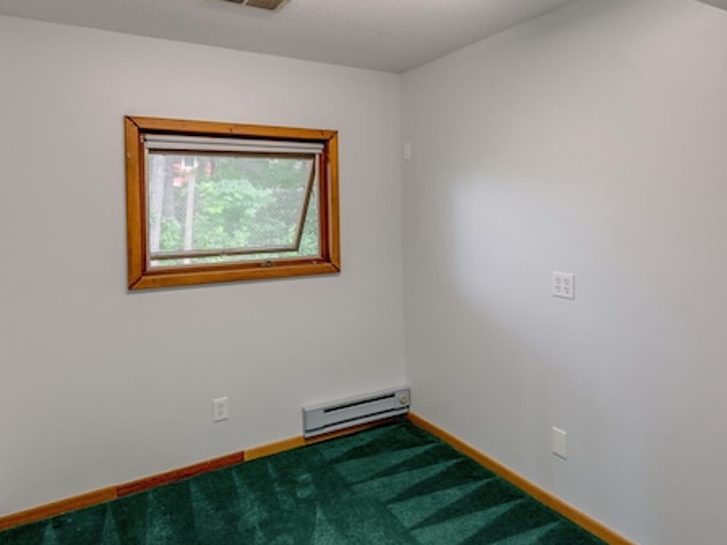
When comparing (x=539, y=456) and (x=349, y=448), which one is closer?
(x=539, y=456)

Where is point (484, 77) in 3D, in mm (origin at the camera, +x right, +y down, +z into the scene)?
(654, -1056, 2771)

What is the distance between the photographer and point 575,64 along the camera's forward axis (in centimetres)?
228

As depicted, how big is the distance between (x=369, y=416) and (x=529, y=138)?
2.00 meters

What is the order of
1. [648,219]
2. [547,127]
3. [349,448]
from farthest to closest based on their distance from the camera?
[349,448] > [547,127] > [648,219]

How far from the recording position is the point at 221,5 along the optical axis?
2260mm

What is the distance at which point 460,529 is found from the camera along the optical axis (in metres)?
2.31

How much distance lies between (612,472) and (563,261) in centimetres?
95

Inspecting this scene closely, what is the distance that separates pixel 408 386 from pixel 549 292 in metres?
1.42

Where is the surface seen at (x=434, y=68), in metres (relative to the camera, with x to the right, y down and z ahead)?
(0.43, -1.24, 3.13)

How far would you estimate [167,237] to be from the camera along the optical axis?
9.21ft

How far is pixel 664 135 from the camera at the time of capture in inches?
77.5

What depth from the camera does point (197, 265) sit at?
2872 mm

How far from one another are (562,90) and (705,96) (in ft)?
2.07

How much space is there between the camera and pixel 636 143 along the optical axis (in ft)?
6.77

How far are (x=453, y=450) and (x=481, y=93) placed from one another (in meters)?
2.09

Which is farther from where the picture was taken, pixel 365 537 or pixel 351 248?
pixel 351 248

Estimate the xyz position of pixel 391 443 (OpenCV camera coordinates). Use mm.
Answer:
(178, 1076, 3190)

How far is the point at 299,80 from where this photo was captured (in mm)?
3060

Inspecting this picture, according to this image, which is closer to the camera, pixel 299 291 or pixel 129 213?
pixel 129 213

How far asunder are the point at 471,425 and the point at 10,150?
2786mm

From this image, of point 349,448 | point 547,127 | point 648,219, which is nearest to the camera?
point 648,219

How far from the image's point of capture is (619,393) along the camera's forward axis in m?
2.17
